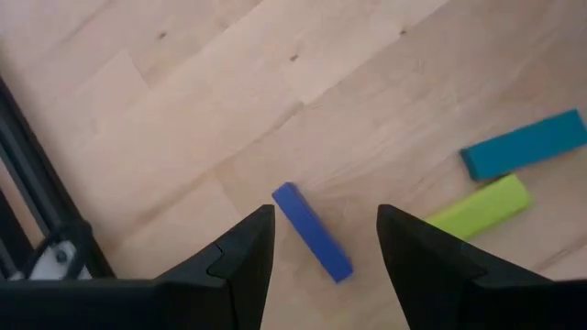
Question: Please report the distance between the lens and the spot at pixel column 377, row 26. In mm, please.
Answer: Approximately 227 mm.

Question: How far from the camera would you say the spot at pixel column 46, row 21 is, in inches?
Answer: Its depth is about 10.6 in.

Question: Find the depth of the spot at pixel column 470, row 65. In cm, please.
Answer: 21.6 cm from the camera.

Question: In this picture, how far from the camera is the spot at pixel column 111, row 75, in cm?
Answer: The depth is 25.7 cm.

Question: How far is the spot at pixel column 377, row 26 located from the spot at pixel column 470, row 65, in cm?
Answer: roughly 7.5 cm

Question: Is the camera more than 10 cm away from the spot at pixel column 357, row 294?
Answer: yes

